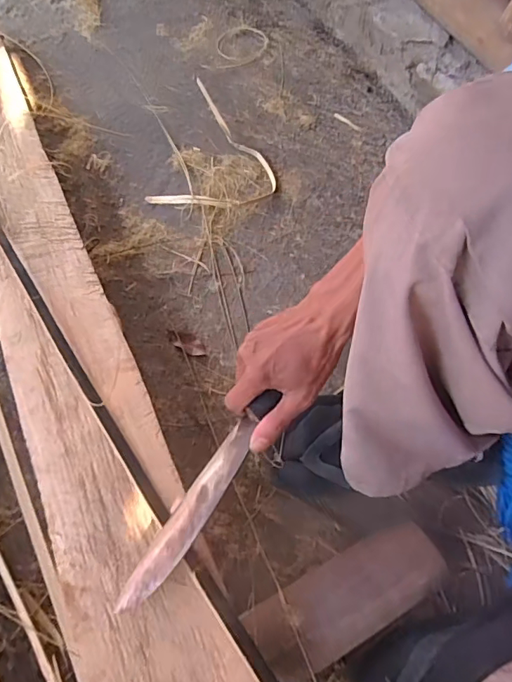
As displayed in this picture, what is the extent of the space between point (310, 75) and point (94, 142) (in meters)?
0.41

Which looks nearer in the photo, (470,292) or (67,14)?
(470,292)

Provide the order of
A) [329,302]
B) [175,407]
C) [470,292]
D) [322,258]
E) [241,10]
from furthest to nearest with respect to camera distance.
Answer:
[241,10] → [322,258] → [175,407] → [329,302] → [470,292]

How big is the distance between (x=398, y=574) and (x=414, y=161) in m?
0.44

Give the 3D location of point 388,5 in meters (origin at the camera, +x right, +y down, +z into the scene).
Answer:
(0.227, -0.579, 0.770)

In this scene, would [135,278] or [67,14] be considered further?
[67,14]

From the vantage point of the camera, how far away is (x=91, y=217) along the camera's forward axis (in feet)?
2.29

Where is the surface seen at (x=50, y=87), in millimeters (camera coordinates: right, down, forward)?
(-363, -450, 775)

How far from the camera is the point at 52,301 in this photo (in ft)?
1.80

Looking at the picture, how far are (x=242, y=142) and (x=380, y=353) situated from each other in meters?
0.59

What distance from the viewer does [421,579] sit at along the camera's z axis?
20.56 inches

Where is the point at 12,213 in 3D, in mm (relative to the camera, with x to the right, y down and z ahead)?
(-319, -169, 598)

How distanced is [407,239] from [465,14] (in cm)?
69.5

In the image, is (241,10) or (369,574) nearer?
(369,574)

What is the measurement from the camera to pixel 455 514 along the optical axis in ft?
1.94

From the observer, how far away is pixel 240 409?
0.47 m

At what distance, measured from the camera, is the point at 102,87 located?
788 mm

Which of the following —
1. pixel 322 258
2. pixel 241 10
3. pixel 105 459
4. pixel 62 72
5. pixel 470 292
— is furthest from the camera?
pixel 241 10

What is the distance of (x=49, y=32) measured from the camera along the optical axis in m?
0.82

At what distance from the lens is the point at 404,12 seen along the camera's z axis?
2.476ft

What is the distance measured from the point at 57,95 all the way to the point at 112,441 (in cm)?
62.4

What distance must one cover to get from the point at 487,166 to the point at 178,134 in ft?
2.25

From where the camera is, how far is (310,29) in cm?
88.6
